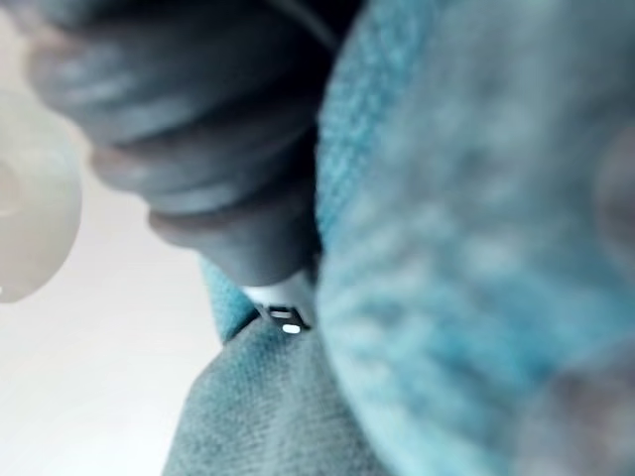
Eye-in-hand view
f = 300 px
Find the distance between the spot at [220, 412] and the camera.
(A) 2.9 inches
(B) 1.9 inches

A

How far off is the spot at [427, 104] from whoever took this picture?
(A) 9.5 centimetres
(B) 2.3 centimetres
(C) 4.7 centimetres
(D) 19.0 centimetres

C

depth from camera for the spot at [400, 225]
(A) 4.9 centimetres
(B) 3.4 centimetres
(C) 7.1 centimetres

A

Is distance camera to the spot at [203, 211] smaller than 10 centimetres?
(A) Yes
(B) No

A

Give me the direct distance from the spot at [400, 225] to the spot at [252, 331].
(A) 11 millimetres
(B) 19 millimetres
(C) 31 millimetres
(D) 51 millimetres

D

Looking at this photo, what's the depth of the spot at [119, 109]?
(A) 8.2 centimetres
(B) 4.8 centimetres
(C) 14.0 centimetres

B

